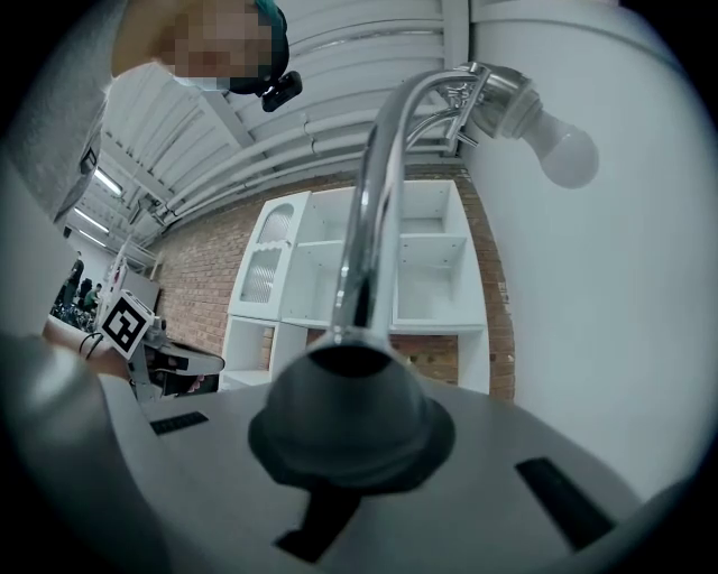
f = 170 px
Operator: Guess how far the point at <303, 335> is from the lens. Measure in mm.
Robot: 740 mm
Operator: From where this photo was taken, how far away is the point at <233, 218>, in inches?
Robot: 56.1 in
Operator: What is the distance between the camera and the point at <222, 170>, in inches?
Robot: 44.9 in
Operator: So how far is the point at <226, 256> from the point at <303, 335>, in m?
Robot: 1.145 m
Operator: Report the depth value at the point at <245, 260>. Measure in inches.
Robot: 27.9 in
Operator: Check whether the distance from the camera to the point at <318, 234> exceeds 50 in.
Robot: no
